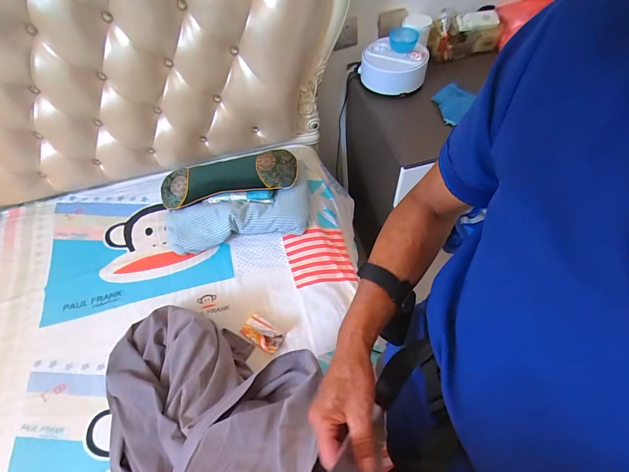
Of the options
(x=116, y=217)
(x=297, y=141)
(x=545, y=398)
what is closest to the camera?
(x=545, y=398)

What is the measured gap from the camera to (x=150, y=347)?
0.795 meters

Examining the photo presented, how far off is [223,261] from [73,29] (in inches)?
26.39

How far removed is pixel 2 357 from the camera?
0.891 metres

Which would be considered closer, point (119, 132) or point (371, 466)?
point (371, 466)

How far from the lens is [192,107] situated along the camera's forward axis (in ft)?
3.263

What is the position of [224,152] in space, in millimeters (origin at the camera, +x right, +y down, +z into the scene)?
(-330, -306, 1205)

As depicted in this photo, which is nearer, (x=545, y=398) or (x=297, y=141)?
(x=545, y=398)

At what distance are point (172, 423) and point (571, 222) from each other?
0.783 m

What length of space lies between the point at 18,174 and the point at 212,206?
1.964ft

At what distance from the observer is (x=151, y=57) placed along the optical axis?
0.856 m

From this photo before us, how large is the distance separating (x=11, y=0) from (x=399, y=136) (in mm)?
1013

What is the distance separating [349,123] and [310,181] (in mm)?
233

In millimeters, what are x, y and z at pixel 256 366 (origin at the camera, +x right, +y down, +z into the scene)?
(-150, 339, 854)

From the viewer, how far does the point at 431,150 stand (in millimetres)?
1120

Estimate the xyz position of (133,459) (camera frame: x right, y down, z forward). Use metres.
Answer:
(-0.385, 0.476, 0.698)

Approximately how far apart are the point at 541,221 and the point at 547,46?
4.65 inches

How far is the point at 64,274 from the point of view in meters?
1.048

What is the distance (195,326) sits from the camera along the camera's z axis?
76.6 cm

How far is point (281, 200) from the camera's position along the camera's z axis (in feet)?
3.470

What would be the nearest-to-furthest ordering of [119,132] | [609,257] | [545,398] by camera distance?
[609,257] < [545,398] < [119,132]

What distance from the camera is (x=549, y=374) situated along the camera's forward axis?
243 mm

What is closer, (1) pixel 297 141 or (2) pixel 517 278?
(2) pixel 517 278
